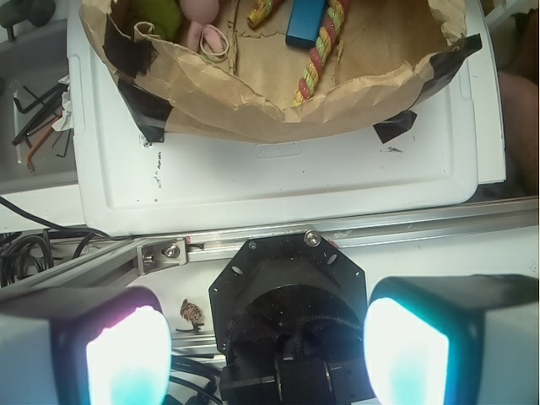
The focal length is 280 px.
Say the depth of the point at (158, 249). Reply in plain English.
0.292 meters, roughly.
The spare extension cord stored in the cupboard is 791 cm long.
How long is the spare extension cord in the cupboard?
The spare extension cord is 791 cm long.
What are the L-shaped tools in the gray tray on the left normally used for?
They look like hex keys, which are normally used for turning screws and bolts with hexagonal sockets.
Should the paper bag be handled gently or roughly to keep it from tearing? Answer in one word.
Gently.
distance from the spot seen at (278, 180) to the metal rail seen at (228, 244)? Reply in plain English.
~0.088 meters
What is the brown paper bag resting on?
It is resting on a flat white plastic surface that looks like a lid.
Where along the depth axis is the spot seen at (278, 180), counting from the camera? Reply in plain English.
Looks like 0.301 meters.
